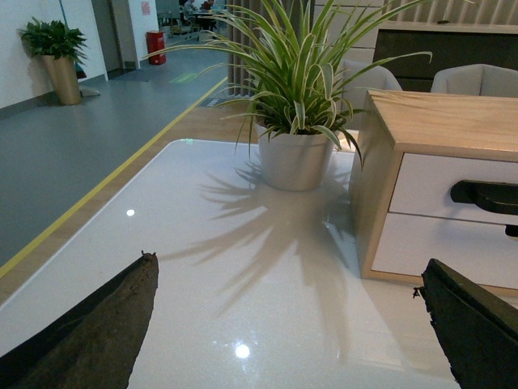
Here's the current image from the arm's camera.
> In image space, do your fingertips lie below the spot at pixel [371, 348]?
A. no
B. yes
A
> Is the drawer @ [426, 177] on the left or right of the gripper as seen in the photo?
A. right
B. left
A
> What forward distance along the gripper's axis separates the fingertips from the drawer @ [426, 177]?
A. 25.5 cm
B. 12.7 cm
A
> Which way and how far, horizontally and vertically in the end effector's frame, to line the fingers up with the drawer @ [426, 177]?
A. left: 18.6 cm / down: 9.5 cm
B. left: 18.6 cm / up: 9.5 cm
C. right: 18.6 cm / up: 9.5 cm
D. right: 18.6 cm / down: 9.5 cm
D
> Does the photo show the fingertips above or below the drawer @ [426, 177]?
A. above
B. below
B
